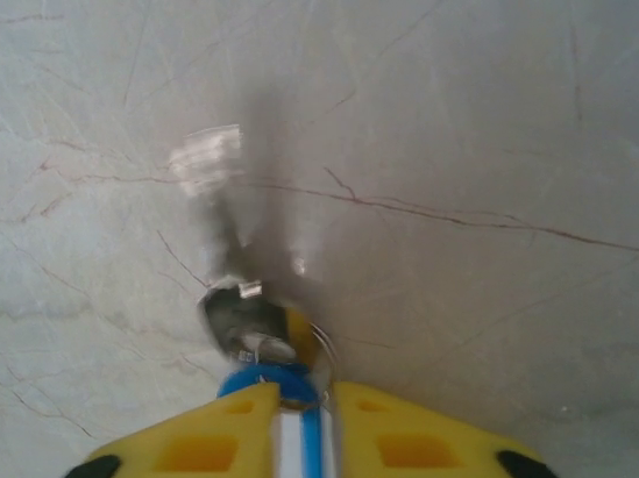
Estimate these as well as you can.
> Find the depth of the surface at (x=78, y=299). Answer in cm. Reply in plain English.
The surface at (x=78, y=299) appears at a camera distance of 11.5 cm.
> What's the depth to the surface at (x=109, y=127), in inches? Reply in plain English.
The camera sees the surface at (x=109, y=127) at a depth of 3.6 in.
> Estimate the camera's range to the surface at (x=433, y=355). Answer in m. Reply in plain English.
The surface at (x=433, y=355) is at a depth of 0.083 m.
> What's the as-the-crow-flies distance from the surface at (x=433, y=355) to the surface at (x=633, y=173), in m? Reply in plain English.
The straight-line distance between the surface at (x=433, y=355) and the surface at (x=633, y=173) is 0.042 m.
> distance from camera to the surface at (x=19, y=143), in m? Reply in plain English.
From the lens, the surface at (x=19, y=143) is about 0.104 m away.
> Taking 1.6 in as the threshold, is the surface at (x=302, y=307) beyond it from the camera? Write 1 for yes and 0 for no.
1
